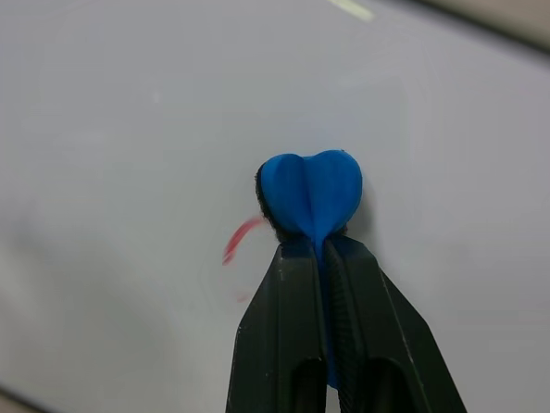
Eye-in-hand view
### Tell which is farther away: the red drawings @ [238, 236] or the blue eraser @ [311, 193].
the red drawings

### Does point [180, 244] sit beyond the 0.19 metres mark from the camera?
no

